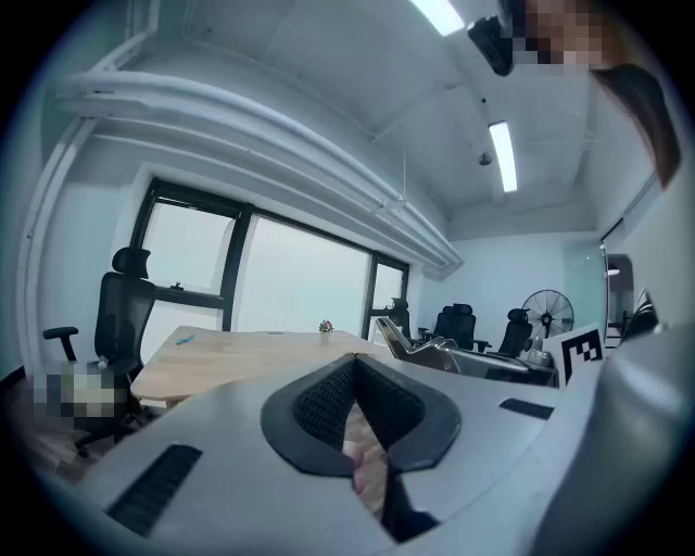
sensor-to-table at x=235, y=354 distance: 0.68 m
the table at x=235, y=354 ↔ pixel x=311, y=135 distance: 1.29 m
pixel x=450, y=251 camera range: 2.42 m
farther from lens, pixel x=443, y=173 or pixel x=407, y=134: pixel x=443, y=173
